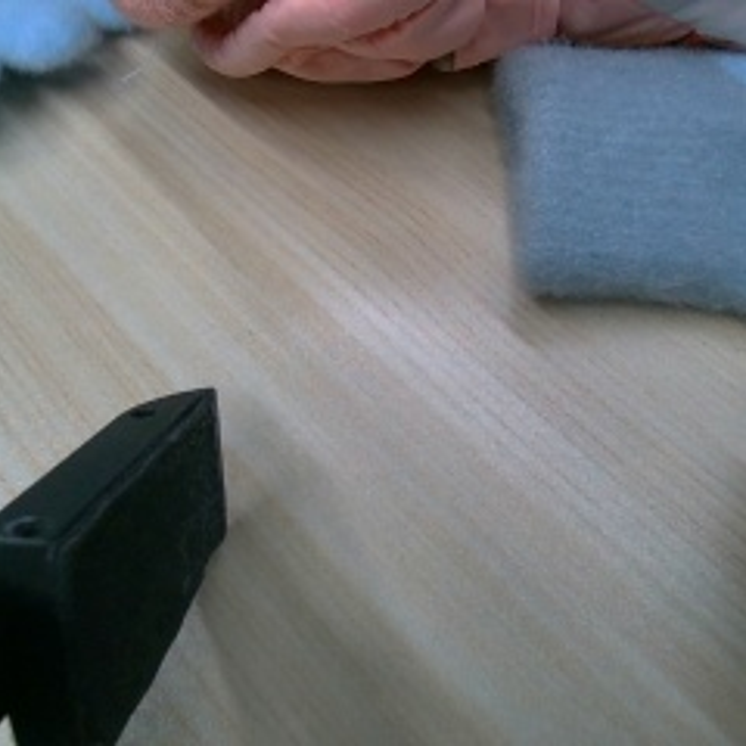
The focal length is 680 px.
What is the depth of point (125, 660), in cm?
6.3
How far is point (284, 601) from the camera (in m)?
0.10
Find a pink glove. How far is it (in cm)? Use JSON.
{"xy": [324, 38], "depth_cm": 10.6}
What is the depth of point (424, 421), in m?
0.11
